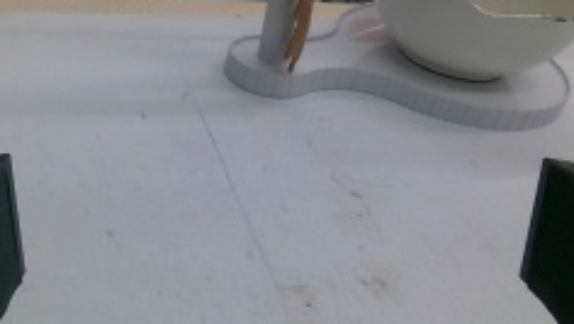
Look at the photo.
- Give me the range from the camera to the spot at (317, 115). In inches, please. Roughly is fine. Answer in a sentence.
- The distance between the camera and the spot at (317, 115) comes out to 13 inches.
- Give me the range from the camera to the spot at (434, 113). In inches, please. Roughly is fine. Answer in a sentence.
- The distance between the camera and the spot at (434, 113) comes out to 14 inches.
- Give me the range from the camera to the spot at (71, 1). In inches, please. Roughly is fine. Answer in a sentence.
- The distance between the camera and the spot at (71, 1) comes out to 17 inches.
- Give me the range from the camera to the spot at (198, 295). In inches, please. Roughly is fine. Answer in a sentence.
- The distance between the camera and the spot at (198, 295) comes out to 8 inches.
